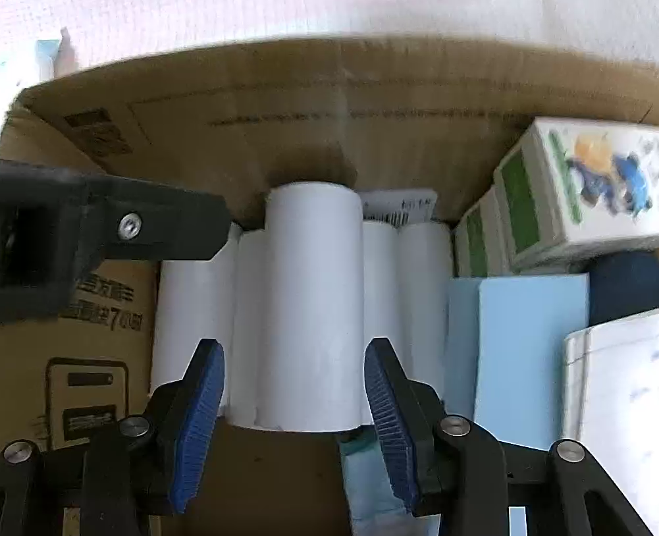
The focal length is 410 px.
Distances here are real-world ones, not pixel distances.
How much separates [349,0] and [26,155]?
0.328 m

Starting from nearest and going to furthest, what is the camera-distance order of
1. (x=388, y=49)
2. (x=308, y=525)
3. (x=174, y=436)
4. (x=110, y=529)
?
1. (x=110, y=529)
2. (x=174, y=436)
3. (x=388, y=49)
4. (x=308, y=525)

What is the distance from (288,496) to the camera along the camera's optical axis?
244 mm

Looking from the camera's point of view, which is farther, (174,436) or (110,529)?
(174,436)

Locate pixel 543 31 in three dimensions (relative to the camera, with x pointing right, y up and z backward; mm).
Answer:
(217, 223, -306)

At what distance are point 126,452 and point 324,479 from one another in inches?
8.34

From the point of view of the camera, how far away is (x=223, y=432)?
0.252 meters

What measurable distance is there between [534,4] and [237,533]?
53.0 cm

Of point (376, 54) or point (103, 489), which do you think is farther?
point (376, 54)

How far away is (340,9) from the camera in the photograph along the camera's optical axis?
329mm

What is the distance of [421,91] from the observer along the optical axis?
0.158m

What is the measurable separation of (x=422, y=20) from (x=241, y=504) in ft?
1.417

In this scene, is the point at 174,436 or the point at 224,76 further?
the point at 224,76

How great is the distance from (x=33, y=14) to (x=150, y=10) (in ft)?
0.511

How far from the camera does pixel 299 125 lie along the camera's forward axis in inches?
6.88

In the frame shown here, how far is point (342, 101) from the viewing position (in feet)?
0.534

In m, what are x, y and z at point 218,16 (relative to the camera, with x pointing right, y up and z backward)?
(-0.104, 0.244, -0.328)

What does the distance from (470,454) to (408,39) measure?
13.8cm

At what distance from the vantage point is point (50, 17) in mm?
311

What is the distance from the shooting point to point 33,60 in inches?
12.23

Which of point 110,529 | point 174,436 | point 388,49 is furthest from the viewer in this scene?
point 388,49

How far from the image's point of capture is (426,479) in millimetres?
72

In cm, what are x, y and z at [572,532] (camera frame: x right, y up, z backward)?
(4.6, -4.9, -5.2)
